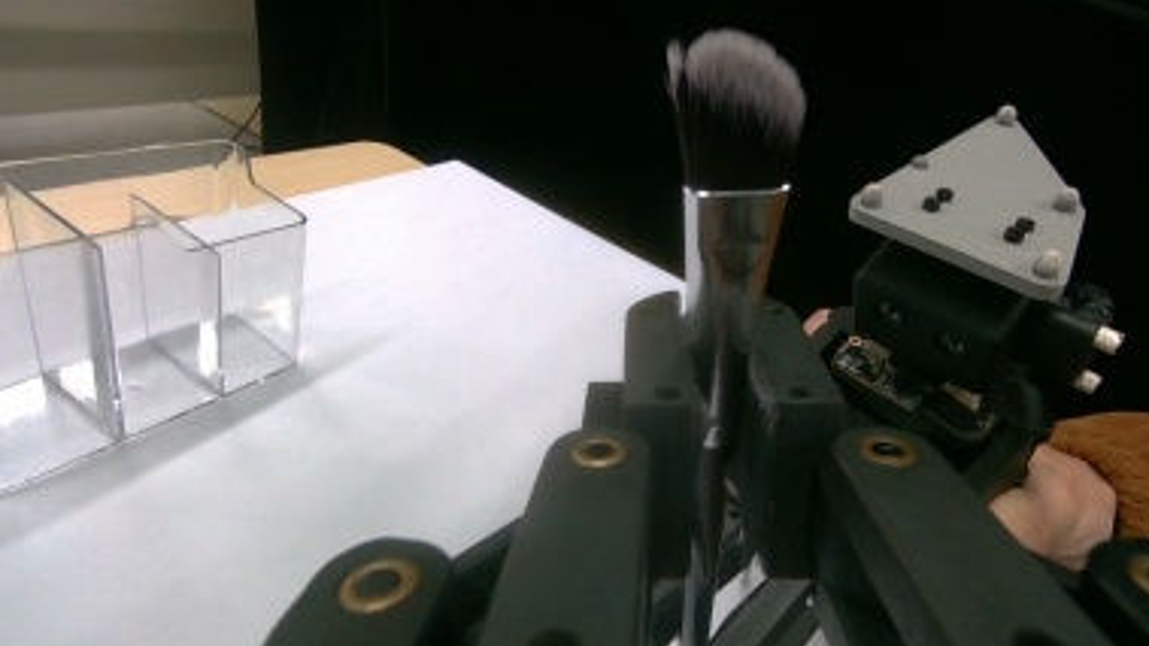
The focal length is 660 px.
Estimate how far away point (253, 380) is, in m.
0.318
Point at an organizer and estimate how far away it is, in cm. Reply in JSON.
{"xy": [150, 241], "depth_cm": 23.9}
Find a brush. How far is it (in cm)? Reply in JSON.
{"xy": [738, 101], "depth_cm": 7.3}
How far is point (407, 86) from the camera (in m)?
1.381
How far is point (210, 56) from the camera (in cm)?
151.7
